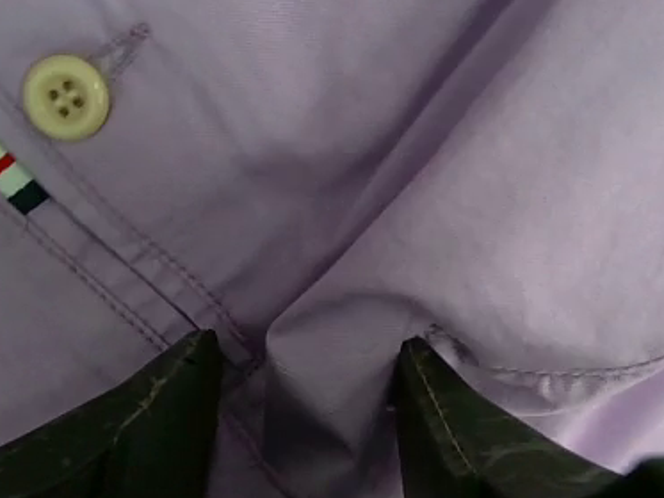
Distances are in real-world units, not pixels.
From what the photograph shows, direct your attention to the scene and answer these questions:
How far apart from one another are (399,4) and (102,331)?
0.095 metres

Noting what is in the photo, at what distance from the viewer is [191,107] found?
14.7 centimetres

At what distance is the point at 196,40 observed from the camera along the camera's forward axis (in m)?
0.143

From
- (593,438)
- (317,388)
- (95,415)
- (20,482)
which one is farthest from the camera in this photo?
(593,438)

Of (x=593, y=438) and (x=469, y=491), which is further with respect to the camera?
(x=593, y=438)

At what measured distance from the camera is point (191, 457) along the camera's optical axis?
0.404ft

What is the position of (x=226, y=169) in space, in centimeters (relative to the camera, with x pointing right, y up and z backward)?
(-2.3, 1.7, -15.2)

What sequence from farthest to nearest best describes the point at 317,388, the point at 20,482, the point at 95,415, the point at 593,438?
the point at 593,438 > the point at 317,388 > the point at 95,415 > the point at 20,482

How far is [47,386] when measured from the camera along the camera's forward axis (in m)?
0.153

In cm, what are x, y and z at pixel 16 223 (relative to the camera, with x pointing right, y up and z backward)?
(-6.7, 0.5, -14.9)

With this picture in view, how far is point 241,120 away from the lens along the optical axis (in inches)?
5.85

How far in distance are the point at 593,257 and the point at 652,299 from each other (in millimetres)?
20

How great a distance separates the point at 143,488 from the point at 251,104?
0.084m

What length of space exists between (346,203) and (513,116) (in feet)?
0.133

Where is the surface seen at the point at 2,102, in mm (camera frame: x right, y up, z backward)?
(-66, 30, -141)

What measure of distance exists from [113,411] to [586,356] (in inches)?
4.23

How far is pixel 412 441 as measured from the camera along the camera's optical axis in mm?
119

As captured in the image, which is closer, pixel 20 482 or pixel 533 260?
pixel 20 482

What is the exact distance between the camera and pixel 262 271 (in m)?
0.157

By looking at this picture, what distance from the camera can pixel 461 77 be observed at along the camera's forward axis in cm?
14.7

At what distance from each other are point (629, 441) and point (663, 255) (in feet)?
0.193

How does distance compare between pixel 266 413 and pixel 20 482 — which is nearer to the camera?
pixel 20 482

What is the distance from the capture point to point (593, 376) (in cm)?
16.1
